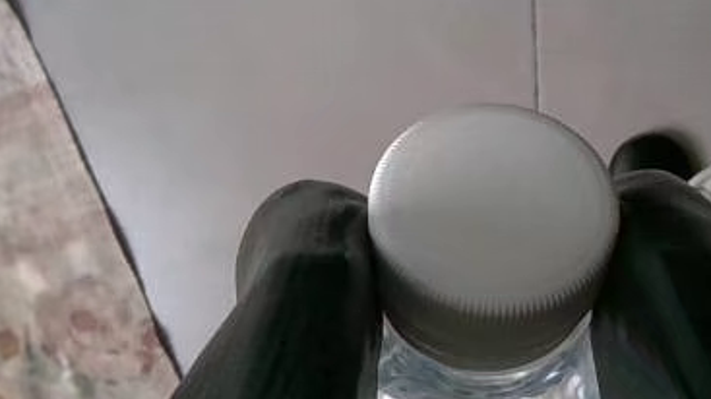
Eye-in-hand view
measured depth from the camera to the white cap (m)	0.083
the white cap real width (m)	0.025
